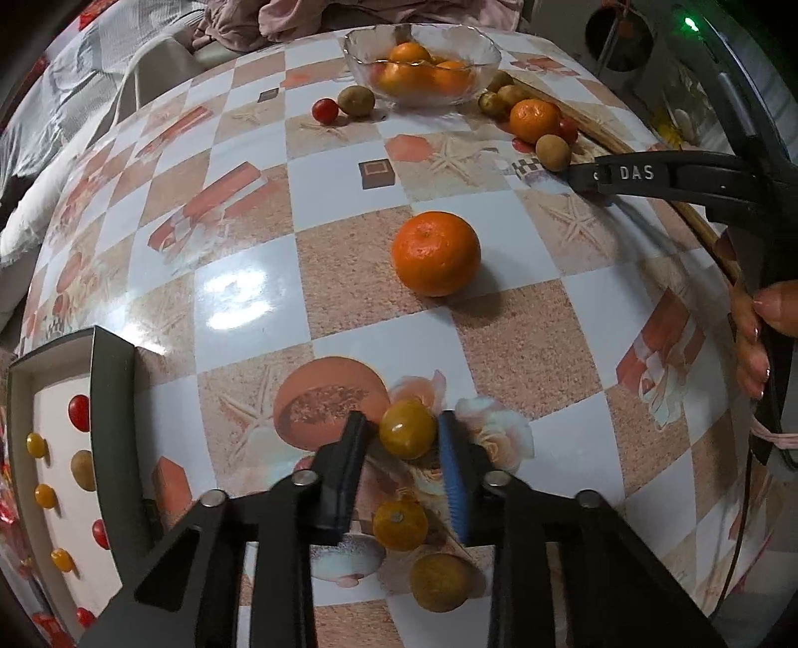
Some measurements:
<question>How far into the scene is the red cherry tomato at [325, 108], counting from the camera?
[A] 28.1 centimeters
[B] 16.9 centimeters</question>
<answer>B</answer>
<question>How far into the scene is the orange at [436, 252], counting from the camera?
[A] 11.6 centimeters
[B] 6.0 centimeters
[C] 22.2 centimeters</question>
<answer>A</answer>
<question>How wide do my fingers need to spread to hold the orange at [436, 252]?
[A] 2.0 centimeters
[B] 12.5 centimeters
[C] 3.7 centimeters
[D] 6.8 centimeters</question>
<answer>C</answer>
